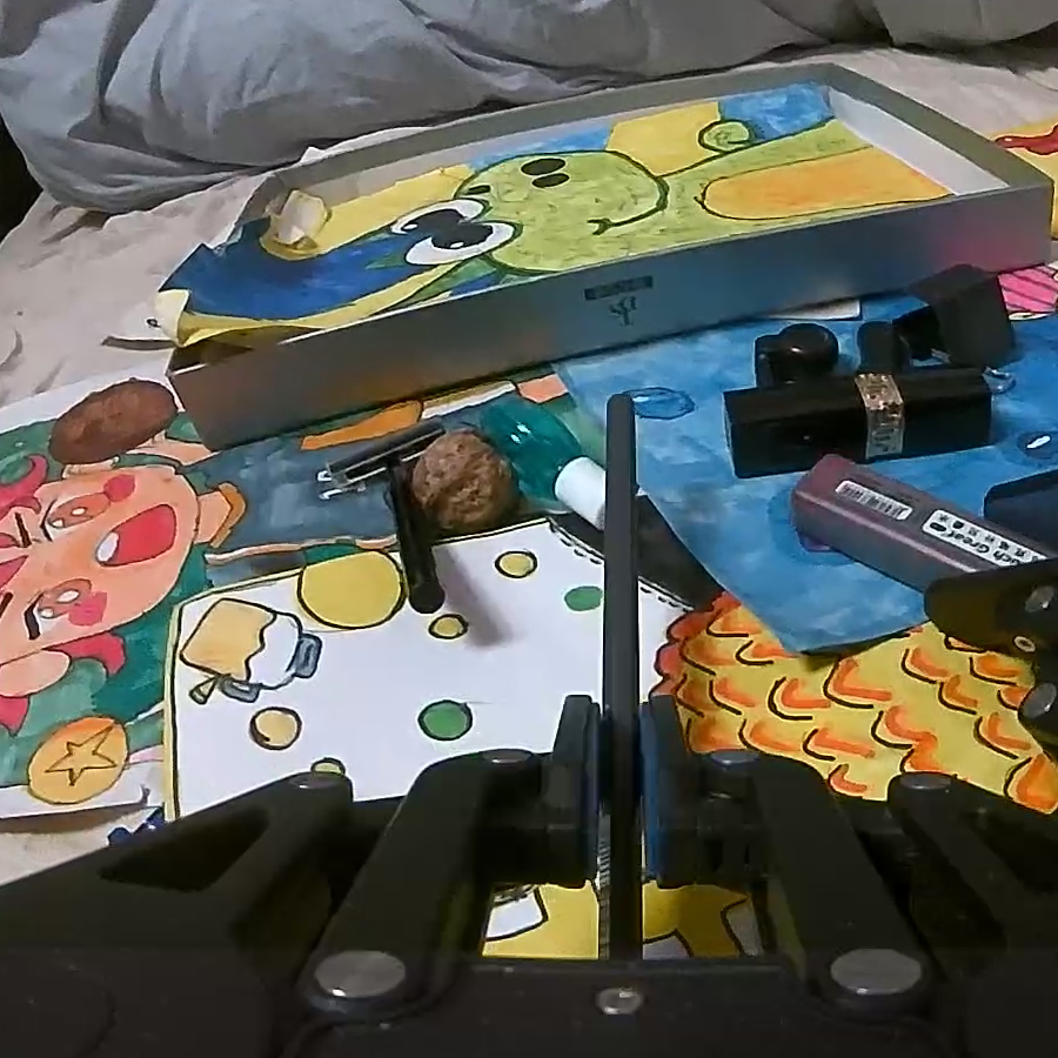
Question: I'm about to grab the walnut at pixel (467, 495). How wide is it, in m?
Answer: Around 0.028 m, I'd say.

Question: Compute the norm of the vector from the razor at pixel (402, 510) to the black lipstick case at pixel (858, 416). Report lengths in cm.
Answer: Roughly 13.0 cm.

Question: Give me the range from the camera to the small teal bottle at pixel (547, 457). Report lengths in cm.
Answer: The depth is 25.9 cm.

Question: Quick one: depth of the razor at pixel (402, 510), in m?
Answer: I'd estimate 0.238 m.

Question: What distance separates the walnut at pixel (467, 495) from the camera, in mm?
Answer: About 242 mm from the camera.

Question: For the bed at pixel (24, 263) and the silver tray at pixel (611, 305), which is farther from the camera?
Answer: It's the bed.

